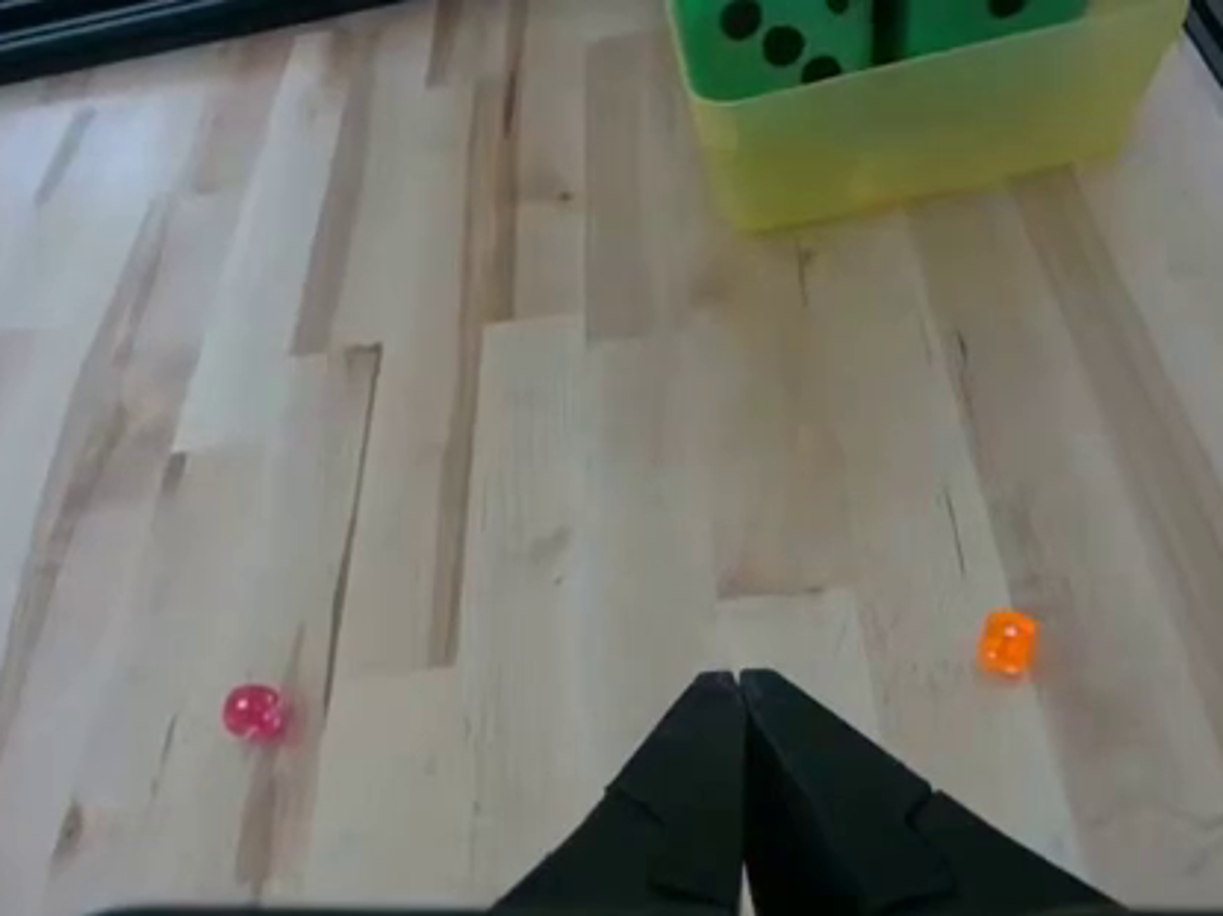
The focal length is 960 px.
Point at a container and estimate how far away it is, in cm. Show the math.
Pixel: (956, 119)
Edges: (694, 114), (1133, 114)
Size in pixels = 1133 - 694 = 439 px
Real size: about 17.5 cm
Distance = focal length * real size / size in pixels = 960 * 17.5 / 439 = 38.3 cm
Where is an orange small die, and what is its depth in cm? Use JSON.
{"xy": [1009, 637], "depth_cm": 27.2}
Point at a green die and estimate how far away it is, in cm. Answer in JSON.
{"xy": [767, 45], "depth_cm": 37.4}
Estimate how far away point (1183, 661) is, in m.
0.27
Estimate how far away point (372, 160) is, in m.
0.48
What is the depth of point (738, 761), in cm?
8.1
